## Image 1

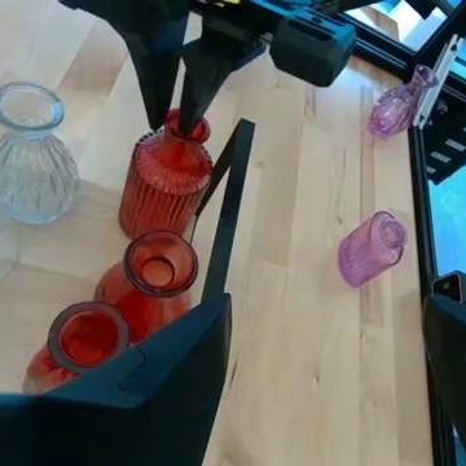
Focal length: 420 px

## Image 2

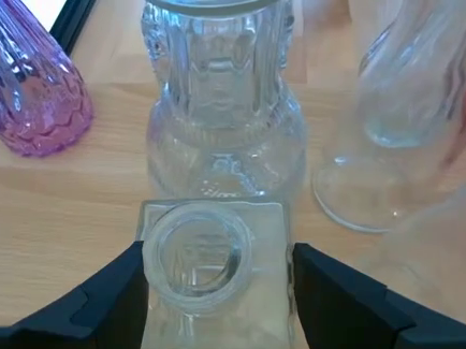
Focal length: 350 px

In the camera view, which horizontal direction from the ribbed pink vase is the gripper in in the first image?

Left

